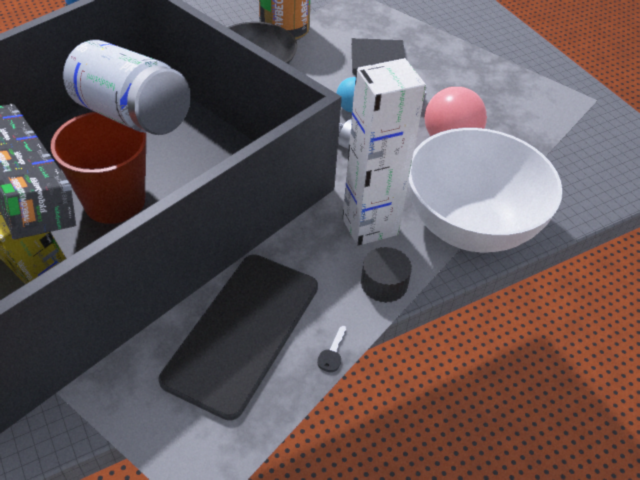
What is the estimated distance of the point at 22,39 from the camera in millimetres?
706

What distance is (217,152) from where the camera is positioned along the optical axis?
768 millimetres

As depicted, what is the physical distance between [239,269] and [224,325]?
0.063 m

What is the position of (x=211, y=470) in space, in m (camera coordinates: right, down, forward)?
(-0.082, 0.175, 0.537)

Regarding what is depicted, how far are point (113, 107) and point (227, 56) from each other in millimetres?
161

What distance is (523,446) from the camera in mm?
1393

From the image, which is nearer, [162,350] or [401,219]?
[162,350]

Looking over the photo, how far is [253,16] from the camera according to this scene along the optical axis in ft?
3.136

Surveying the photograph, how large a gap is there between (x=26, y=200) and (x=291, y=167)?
0.235 meters

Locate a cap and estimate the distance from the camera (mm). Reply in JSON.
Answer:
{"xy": [385, 274], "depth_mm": 635}

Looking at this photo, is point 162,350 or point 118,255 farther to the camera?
point 162,350

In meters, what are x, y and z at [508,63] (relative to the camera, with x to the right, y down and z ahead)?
(0.241, -0.226, 0.906)

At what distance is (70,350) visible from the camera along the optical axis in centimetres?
55.8

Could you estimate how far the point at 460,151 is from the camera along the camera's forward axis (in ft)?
2.401

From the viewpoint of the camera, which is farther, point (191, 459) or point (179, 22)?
point (179, 22)

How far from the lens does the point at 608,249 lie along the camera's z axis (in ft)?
5.727

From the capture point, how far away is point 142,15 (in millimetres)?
801

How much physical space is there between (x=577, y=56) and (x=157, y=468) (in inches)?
84.43

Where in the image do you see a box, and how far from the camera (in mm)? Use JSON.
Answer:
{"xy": [381, 148], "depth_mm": 602}
